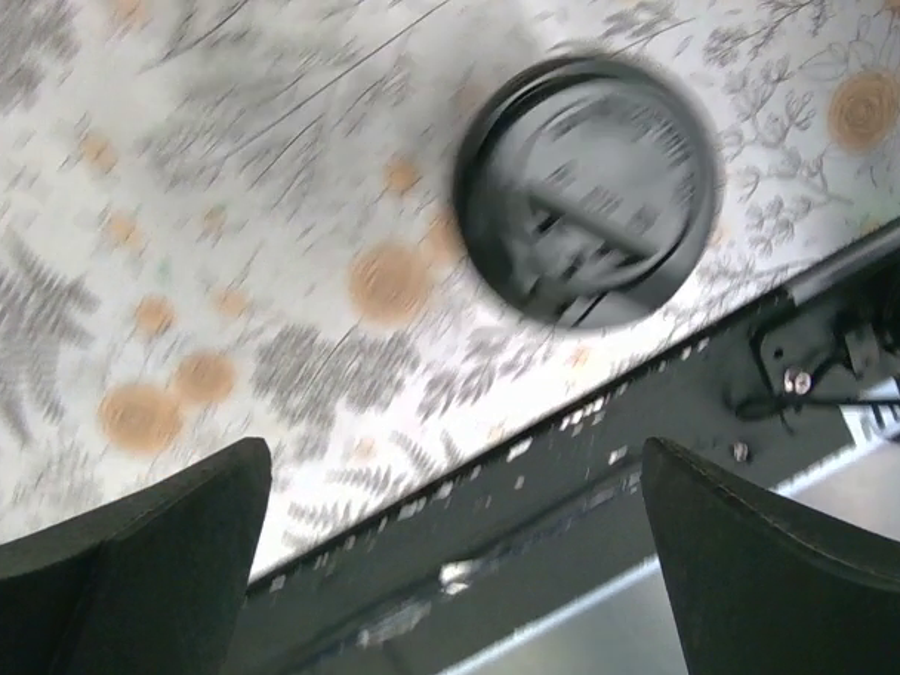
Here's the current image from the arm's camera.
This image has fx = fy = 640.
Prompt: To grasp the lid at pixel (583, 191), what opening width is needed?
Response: 3.3 in

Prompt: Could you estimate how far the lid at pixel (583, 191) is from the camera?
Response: 7.7 in

